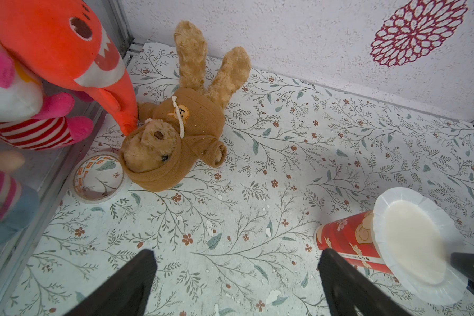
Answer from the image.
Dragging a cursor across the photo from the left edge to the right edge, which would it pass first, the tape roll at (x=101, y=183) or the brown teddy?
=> The tape roll.
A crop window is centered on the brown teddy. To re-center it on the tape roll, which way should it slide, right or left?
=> Left.
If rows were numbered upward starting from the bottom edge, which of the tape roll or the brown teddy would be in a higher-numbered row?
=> The brown teddy.
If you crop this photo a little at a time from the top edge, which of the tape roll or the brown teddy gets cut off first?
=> The brown teddy.
